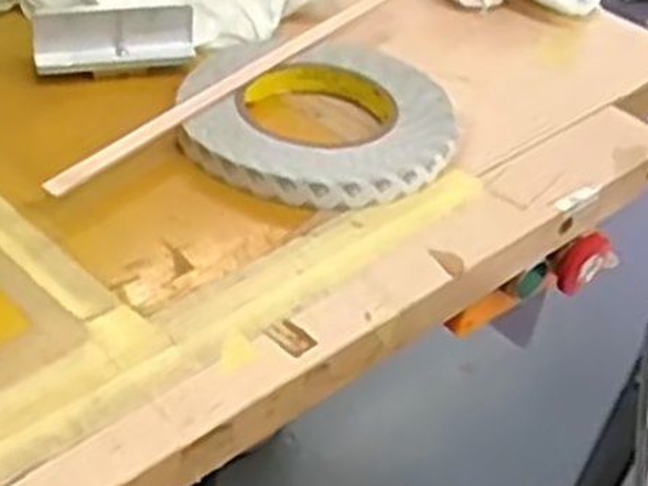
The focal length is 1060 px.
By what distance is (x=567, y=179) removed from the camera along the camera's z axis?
55.7 centimetres

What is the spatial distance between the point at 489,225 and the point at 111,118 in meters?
0.200

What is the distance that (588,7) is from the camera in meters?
0.690

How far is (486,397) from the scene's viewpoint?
1.630 metres

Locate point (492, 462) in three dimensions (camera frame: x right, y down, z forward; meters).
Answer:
(0.255, 0.333, 1.631)

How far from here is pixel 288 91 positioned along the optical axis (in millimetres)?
583

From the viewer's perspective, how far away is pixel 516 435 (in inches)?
65.34

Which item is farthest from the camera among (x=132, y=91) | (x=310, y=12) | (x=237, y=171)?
(x=310, y=12)

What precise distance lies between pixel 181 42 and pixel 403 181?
163 mm

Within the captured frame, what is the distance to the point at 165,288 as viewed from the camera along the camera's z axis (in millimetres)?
451

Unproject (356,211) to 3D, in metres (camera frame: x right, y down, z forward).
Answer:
(0.015, -0.015, 0.504)

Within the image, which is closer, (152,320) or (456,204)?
(152,320)

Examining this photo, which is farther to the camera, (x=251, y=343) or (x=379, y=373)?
(x=379, y=373)

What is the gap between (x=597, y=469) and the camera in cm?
117.2

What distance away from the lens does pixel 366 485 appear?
4.924ft

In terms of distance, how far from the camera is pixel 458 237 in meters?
0.505

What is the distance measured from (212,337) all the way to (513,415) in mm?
1284

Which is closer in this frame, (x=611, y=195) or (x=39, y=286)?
(x=39, y=286)

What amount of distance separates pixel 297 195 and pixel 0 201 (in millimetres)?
138

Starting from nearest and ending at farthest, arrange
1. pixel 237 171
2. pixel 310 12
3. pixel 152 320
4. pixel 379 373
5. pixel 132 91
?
pixel 152 320 < pixel 237 171 < pixel 132 91 < pixel 310 12 < pixel 379 373

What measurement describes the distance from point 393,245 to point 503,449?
47.80 inches

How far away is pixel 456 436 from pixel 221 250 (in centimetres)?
119.6

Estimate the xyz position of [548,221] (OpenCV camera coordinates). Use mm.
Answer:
(111, -11, 533)
